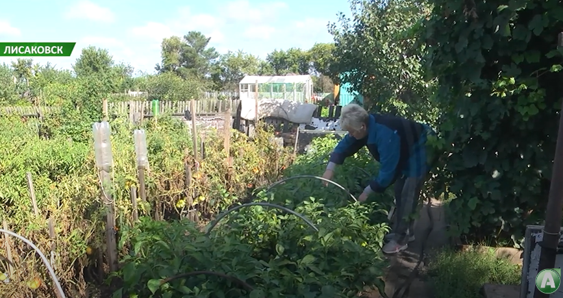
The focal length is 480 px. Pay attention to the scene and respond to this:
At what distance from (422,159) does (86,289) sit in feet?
9.13

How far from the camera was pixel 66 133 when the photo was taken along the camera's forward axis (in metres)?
12.2

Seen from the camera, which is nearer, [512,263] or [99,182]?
[512,263]

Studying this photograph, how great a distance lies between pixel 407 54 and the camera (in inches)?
295

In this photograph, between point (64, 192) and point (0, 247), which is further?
point (64, 192)

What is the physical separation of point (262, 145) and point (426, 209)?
9.66 feet

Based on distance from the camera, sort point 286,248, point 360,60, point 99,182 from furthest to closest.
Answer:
point 360,60 → point 99,182 → point 286,248

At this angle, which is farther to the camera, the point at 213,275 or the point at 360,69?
the point at 360,69

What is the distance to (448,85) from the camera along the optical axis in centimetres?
367

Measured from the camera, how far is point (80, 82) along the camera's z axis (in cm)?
1609

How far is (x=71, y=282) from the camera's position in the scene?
343 centimetres

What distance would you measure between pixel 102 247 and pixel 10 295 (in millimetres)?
802

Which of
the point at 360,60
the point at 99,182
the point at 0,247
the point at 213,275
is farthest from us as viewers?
the point at 360,60

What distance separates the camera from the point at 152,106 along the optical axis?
17344 millimetres

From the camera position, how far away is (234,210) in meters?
2.87

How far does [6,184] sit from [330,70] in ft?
18.4

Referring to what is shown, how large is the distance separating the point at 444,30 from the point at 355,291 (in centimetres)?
204

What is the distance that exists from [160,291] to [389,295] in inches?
68.7

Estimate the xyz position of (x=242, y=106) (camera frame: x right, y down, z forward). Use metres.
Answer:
(-1.34, -1.47, 16.56)

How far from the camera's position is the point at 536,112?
3.19m

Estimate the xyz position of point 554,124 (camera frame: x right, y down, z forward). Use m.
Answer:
(1.92, -0.17, 3.40)

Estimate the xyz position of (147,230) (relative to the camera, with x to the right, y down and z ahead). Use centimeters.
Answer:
(-86, 52, 309)

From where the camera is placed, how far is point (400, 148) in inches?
151
